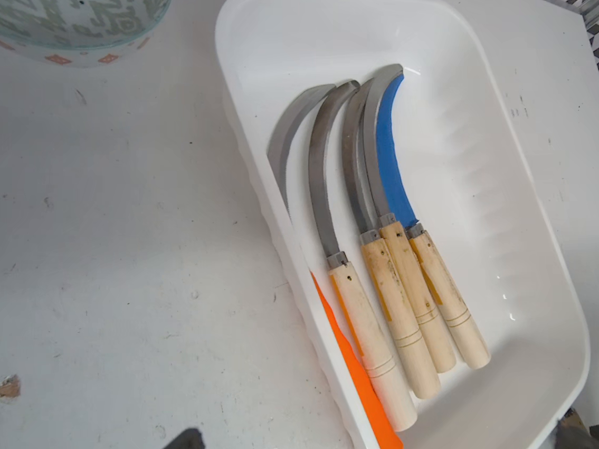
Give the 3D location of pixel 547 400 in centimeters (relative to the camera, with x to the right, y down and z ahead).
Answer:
(20.6, 13.8, 26.0)

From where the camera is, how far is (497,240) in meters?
0.349

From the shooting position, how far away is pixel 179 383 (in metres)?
0.238

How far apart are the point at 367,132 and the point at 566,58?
485 millimetres

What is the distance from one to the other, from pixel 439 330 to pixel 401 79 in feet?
0.781

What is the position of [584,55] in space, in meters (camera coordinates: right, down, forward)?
(0.513, -0.287, 0.565)

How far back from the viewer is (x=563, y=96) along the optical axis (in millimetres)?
512

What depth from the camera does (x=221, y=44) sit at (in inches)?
8.80

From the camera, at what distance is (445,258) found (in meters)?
0.340

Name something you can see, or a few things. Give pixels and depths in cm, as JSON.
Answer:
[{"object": "tray", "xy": [484, 172], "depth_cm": 35.0}]

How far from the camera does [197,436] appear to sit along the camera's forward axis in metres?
0.092

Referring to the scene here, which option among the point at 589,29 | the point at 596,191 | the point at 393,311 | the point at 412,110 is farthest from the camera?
the point at 589,29

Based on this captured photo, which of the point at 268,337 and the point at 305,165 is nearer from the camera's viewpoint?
the point at 268,337

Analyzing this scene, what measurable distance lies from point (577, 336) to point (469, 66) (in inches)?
10.69

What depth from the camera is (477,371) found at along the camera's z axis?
12.46 inches

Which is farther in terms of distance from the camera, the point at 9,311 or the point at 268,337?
the point at 268,337

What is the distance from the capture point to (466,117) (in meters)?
0.356

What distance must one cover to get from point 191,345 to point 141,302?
0.132ft
